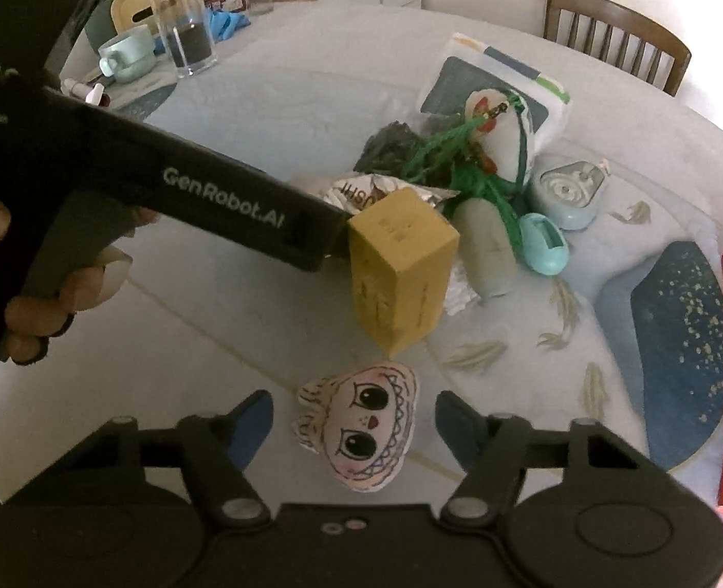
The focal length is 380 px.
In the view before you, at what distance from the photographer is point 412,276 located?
0.133m

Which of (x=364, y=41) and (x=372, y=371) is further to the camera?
(x=364, y=41)

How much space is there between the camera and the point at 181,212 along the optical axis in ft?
0.305

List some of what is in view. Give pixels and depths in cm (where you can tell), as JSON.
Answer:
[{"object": "pale oval case", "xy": [487, 246], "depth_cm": 17.9}, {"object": "yellow box", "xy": [401, 272], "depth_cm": 12.5}, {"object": "teal clip", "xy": [545, 243], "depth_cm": 19.5}, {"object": "glass jar", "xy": [185, 20]}]

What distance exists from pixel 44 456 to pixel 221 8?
789 millimetres

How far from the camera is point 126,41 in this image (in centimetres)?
38.1

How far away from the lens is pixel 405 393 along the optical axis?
12.5 cm

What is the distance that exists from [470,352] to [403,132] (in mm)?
147

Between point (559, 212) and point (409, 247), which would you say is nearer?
point (409, 247)

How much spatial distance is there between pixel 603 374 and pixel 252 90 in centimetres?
40.4

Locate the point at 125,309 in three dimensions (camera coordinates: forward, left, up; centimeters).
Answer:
(21.2, 15.1, -0.9)

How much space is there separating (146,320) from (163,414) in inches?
2.49

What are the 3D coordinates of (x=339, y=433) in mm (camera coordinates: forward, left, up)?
(119, 7, -45)

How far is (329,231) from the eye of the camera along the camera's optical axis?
11.8 cm

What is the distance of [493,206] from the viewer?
187 mm

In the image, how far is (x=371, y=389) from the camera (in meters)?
0.124

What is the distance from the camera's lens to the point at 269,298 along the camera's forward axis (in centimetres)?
21.0

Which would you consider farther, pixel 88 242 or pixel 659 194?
pixel 659 194
